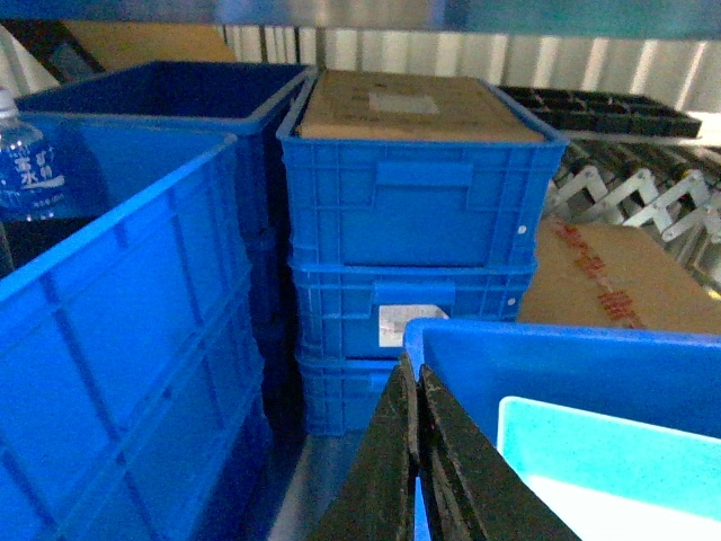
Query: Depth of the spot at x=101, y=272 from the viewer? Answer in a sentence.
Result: From the lens, the spot at x=101, y=272 is about 300 millimeters away.
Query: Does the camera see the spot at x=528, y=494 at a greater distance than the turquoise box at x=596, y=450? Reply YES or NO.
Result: NO.
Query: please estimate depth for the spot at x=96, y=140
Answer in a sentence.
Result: The spot at x=96, y=140 lies at roughly 510 millimeters from the camera.
